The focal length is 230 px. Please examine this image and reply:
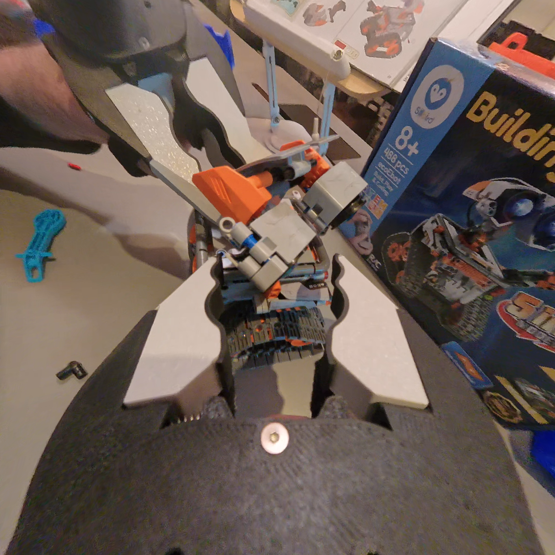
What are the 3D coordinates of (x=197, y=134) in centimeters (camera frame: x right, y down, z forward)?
(-6.2, -11.1, 18.2)

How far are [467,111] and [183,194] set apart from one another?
241 mm

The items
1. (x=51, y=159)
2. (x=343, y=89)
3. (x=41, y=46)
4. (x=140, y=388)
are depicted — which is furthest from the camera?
(x=51, y=159)

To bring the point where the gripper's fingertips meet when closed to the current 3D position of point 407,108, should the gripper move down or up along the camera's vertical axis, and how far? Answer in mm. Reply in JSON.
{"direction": "up", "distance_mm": 156}

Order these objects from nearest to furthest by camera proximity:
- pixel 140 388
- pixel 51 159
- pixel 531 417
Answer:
pixel 140 388 < pixel 531 417 < pixel 51 159

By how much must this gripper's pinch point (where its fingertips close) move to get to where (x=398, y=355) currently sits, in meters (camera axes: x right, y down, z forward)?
(0.037, 0.039, -0.080)

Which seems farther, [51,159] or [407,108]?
[51,159]

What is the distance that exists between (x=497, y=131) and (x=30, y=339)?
427 millimetres

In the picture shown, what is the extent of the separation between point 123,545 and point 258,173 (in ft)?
0.437

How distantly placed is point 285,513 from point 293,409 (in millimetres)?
199

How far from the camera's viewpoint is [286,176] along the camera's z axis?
12.5 cm

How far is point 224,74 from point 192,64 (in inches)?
0.79

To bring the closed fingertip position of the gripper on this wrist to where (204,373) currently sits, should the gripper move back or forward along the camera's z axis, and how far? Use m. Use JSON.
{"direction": "back", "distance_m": 0.086}

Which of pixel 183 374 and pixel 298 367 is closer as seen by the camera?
pixel 183 374

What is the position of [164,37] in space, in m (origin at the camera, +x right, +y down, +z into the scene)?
(-0.067, -0.143, 0.139)

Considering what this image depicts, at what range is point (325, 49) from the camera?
0.293 meters

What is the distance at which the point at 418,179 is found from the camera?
24.7 cm

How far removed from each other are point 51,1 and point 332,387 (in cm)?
22.3

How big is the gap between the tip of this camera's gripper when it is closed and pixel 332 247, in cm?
22.2

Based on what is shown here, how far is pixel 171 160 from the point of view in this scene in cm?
14.3

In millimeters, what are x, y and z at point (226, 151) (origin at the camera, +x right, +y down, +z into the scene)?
(-36, -88, 163)

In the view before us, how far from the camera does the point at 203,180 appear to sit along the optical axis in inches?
4.65

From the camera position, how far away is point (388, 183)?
0.911ft

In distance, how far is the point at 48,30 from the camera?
34.2 cm

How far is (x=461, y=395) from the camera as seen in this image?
0.062 meters

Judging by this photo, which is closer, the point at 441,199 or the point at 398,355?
the point at 398,355

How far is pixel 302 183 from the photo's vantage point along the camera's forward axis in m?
0.158
